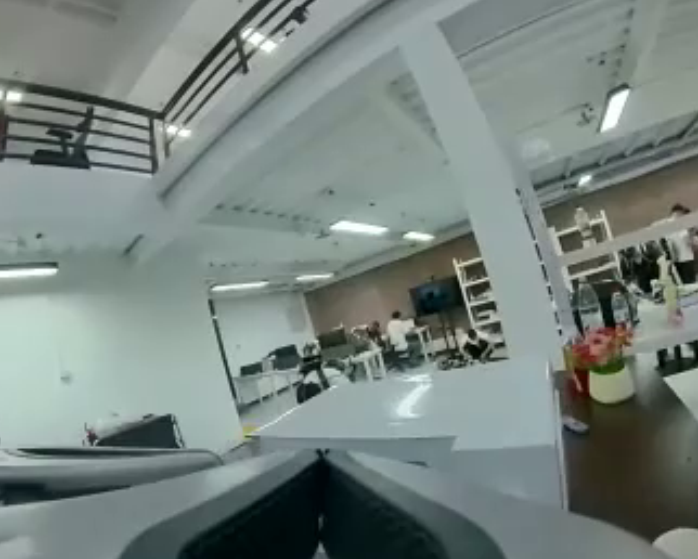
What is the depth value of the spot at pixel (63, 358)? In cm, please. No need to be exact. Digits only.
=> 246
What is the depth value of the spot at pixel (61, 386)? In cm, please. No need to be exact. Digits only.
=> 236
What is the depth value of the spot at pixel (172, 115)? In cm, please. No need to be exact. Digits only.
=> 285
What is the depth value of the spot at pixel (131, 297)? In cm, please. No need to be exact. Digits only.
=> 325
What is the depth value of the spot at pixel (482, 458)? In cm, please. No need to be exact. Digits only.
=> 26
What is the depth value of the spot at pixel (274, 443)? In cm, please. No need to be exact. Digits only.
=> 43
